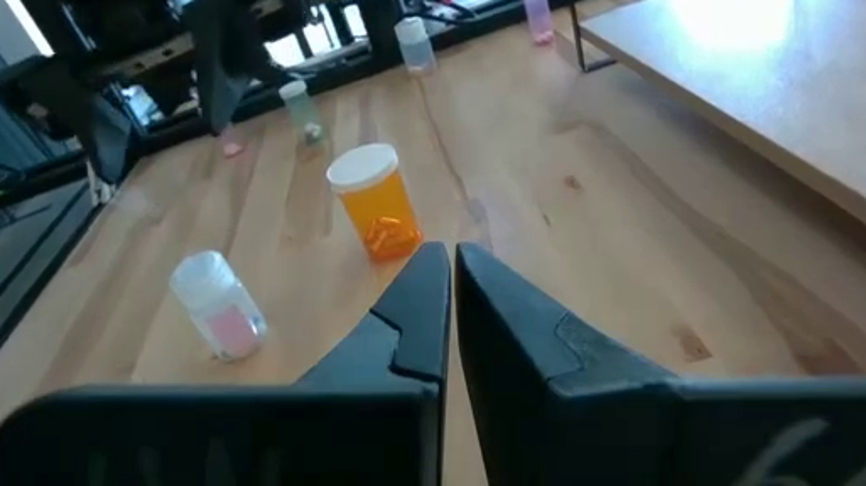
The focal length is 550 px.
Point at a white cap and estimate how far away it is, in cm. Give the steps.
Position in the image: (362, 167)
Edges: (330, 180), (395, 154)
Span in pixels = √((395 - 330)² + (180 - 154)²) = 70 px
True span ≈ 4.4 cm
Depth = focal length · true span / span in pixels = 550 · 4.4 / 70 = 34.6 cm
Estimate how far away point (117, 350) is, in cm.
36.9
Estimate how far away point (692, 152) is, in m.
0.348
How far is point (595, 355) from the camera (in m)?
0.064
